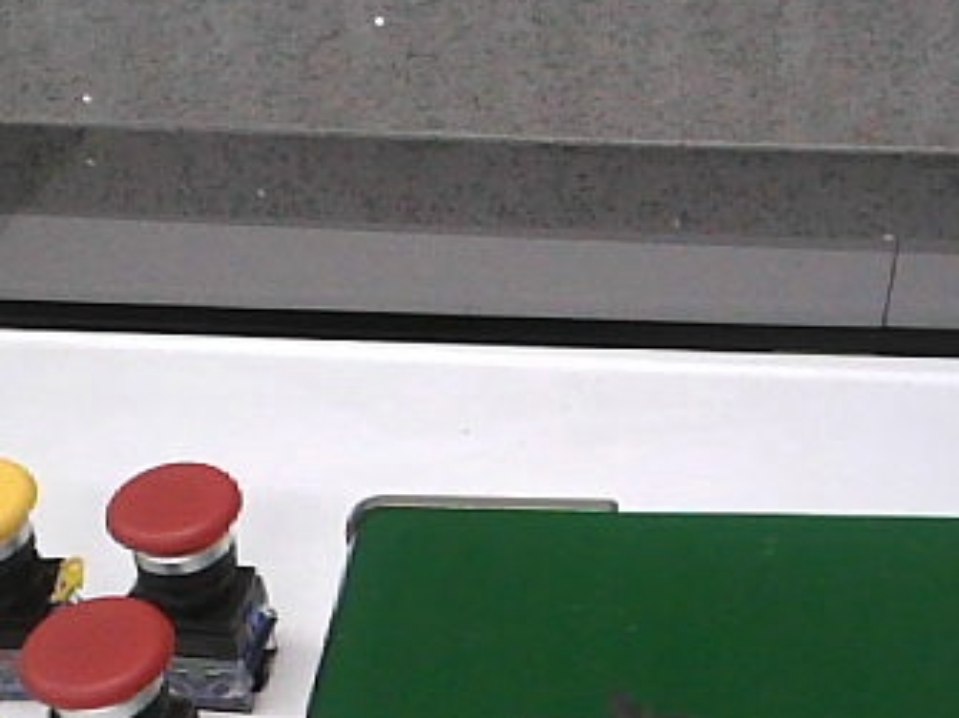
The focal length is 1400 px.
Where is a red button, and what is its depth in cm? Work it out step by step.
Pixel: (173, 510)
Edges: (107, 510), (239, 510)
Size in the image = 239 - 107 = 132 px
Physical size ≈ 3.7 cm
Distance from the camera = focal length × physical size / size in the image = 1400 × 3.7 / 132 = 39.2 cm
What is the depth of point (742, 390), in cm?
57.5
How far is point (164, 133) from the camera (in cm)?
55.0
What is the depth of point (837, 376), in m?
0.584
